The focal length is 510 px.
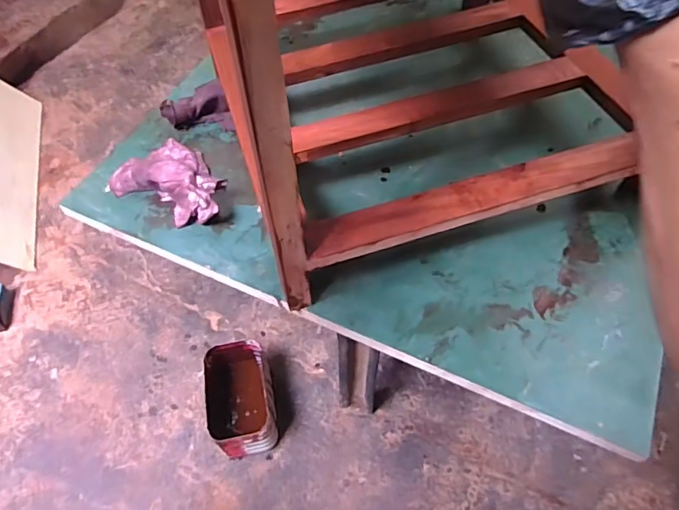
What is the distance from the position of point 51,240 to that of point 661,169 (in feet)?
4.121

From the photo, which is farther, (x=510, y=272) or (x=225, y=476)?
(x=225, y=476)

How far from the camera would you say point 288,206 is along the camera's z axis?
0.392m

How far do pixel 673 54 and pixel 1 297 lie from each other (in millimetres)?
1221

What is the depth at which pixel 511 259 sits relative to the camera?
55.4 cm

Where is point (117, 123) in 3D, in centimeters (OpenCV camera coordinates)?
(-64.1, -38.1, 141.6)

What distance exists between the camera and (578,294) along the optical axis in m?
0.529

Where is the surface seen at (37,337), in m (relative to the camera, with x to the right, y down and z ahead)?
(-0.640, 0.174, 1.042)

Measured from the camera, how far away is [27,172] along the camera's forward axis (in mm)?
1263

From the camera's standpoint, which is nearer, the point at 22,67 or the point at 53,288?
the point at 53,288

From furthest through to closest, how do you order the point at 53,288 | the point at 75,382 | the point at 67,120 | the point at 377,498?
the point at 67,120 → the point at 53,288 → the point at 75,382 → the point at 377,498

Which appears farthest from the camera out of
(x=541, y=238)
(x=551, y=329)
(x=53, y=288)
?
(x=53, y=288)

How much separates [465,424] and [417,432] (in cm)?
8.6

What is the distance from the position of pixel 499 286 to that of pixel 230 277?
0.285 m

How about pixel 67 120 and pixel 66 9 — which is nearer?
pixel 67 120

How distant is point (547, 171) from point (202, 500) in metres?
0.764

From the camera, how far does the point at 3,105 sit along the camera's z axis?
124.2 centimetres

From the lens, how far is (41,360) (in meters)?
1.014

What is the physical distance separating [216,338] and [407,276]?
60.8cm

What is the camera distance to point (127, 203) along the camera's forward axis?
2.018ft

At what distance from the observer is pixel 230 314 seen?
1060 mm

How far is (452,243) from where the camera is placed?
1.866 ft

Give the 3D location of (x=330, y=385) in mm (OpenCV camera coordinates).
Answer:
(-19, 247, 973)
